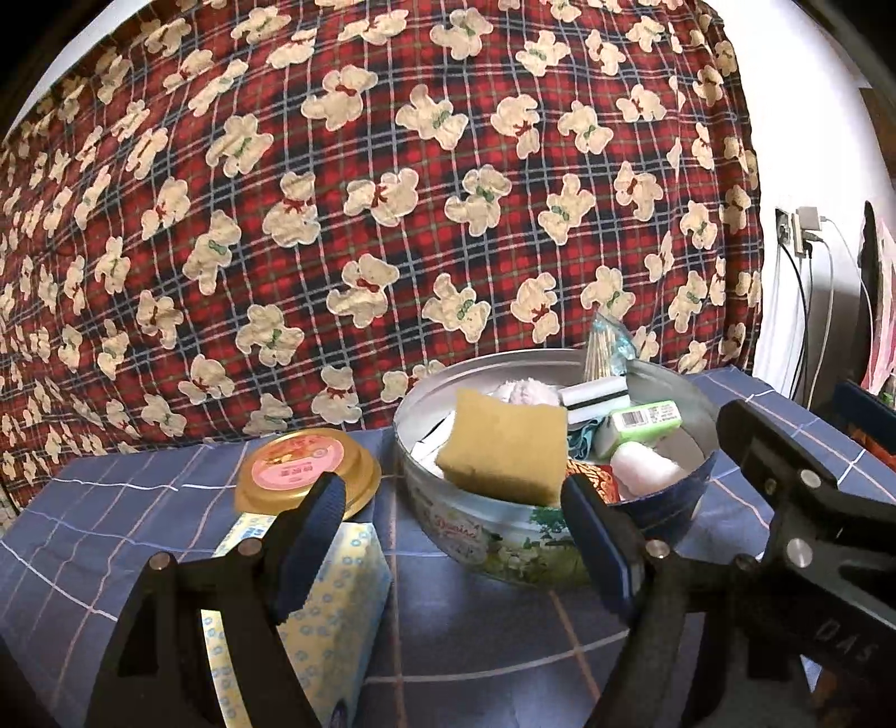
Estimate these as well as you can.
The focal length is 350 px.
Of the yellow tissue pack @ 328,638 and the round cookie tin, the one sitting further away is the round cookie tin.
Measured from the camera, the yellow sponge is 5.9 inches away.
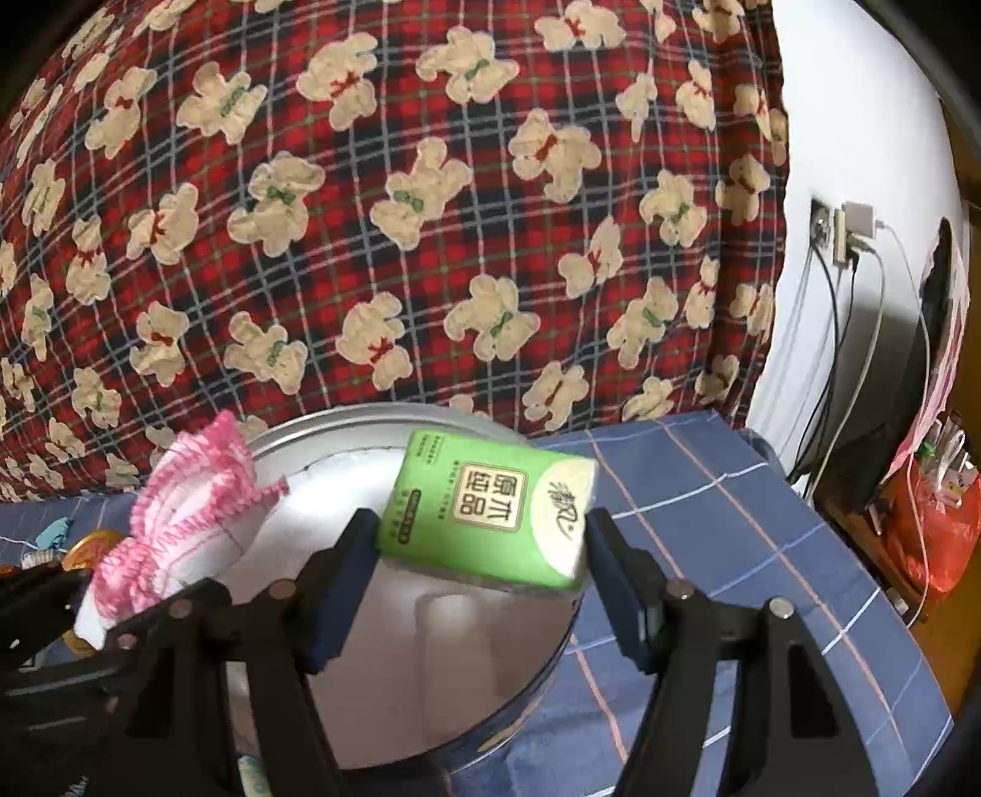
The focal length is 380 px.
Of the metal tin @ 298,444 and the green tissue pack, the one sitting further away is the metal tin.
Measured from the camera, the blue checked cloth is 11.5 inches away.
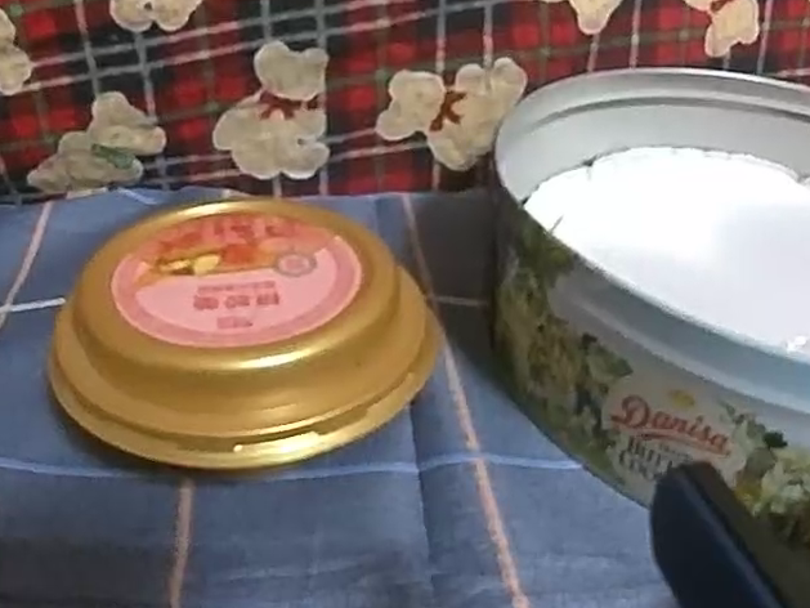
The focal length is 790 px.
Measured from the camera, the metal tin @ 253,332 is 8.4 inches away.
